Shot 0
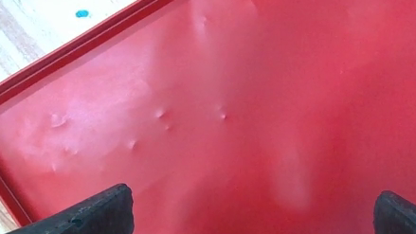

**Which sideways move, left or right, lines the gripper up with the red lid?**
right

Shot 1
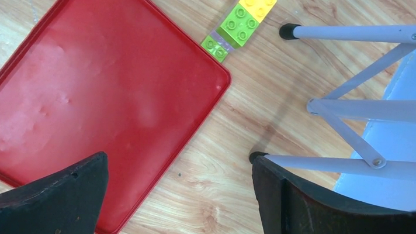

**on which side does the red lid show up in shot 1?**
left

